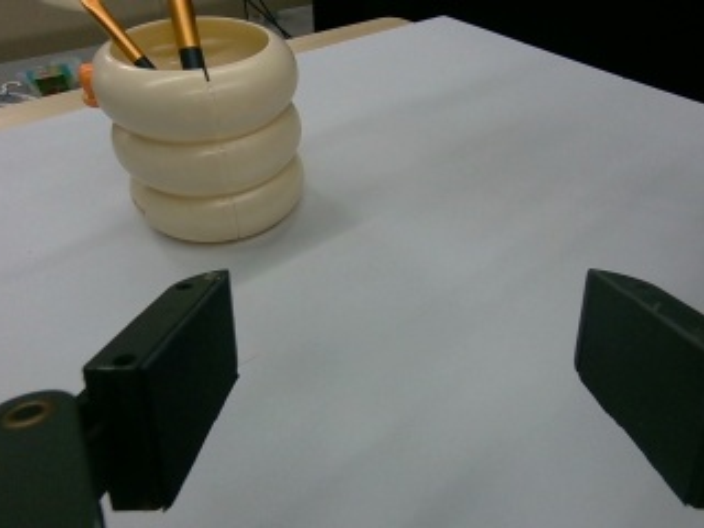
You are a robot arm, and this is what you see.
Q1. distance from the surface at (159,309) to the surface at (82,78)?
A1. 20.6 centimetres.

Q2. Which is farther out, the surface at (51,157) or the surface at (612,258)?
A2. The surface at (51,157).

Q3. quick check: the surface at (115,172) or the surface at (159,309) closer to cam?
A3. The surface at (159,309).

Q4. Estimate the distance from the camera to the surface at (82,78).
A4. 23.6 centimetres.

Q5. In this picture, how far from the camera is the surface at (7,368)?
A5. 21.8 centimetres.

